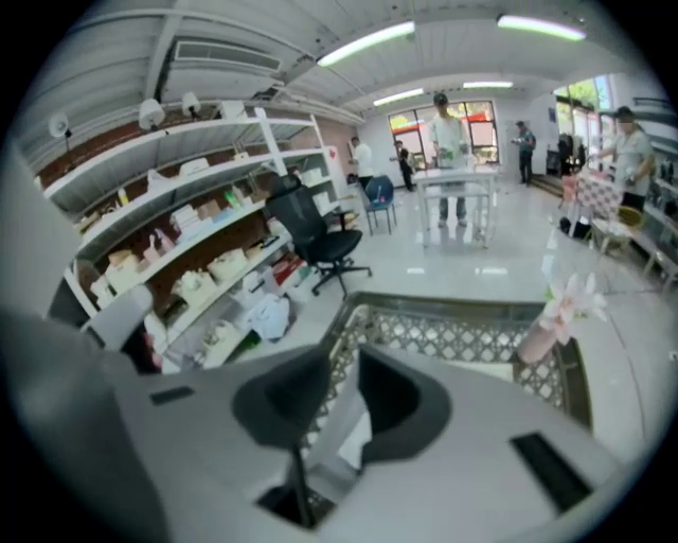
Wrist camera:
the surface at (236, 329) distance to camera - 4.2 ft
the surface at (247, 288) or the surface at (356, 280) in front - the surface at (247, 288)
distance from camera to the surface at (349, 280) - 5.9 ft
